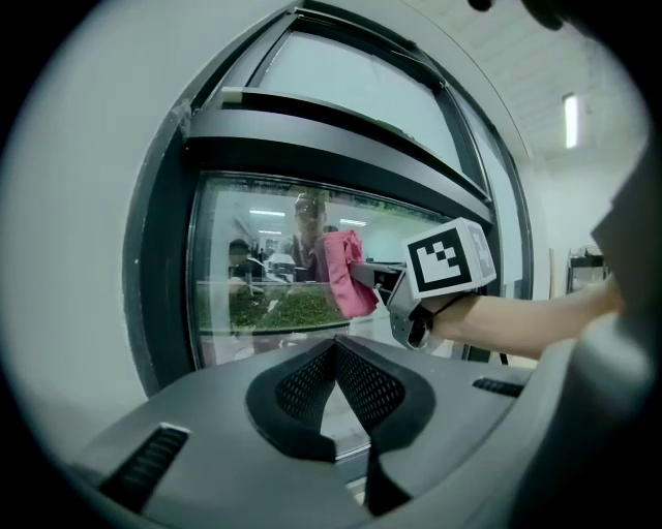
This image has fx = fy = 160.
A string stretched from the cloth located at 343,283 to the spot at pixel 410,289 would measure 0.118 m.
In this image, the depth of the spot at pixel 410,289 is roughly 0.158 m.
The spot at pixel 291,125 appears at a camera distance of 0.181 m.
